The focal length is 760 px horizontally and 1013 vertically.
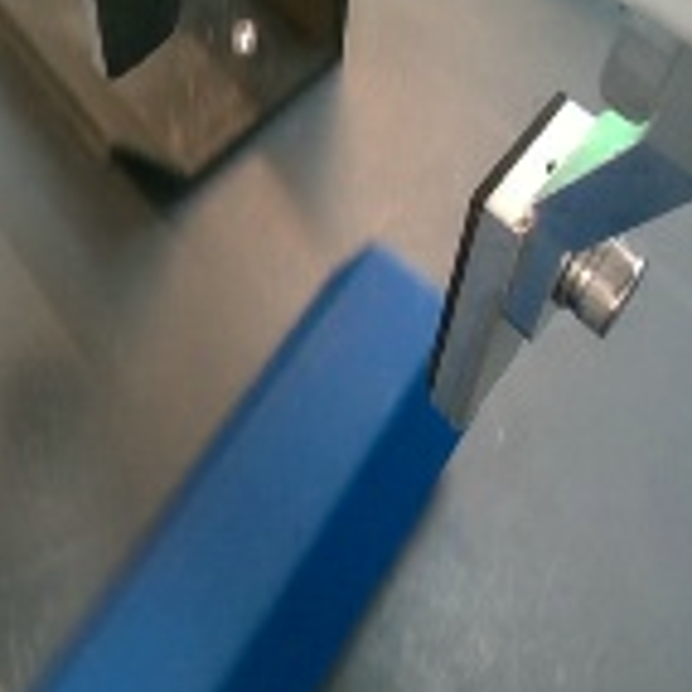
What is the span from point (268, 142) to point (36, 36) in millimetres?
84

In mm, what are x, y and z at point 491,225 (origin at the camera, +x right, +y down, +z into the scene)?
(21, -14, 115)

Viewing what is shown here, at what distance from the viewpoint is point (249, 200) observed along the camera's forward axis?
261 millimetres

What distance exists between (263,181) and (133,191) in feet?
0.15

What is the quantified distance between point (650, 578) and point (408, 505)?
7.5 cm

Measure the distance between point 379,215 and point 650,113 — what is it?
17.0cm

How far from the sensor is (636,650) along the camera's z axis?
0.21 metres

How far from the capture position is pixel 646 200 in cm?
10.0

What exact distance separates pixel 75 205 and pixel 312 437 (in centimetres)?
12.7

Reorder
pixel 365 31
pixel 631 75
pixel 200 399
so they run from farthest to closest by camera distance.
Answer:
pixel 365 31, pixel 200 399, pixel 631 75

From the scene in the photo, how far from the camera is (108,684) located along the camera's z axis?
0.15 m

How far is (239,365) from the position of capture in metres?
0.23

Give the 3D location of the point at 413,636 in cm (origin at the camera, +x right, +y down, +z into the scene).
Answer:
(1.7, 5.8, 20.5)

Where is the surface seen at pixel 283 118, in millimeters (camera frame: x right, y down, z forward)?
(-24, -63, 278)

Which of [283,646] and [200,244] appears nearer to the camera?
[283,646]

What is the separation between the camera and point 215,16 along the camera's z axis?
0.941 ft

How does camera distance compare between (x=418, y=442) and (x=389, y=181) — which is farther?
(x=389, y=181)

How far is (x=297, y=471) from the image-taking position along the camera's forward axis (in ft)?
0.56

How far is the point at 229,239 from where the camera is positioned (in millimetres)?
253

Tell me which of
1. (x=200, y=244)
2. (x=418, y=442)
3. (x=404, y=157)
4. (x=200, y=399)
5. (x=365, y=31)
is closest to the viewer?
(x=418, y=442)

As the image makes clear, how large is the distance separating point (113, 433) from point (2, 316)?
0.166 ft

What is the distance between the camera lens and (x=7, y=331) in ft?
0.76
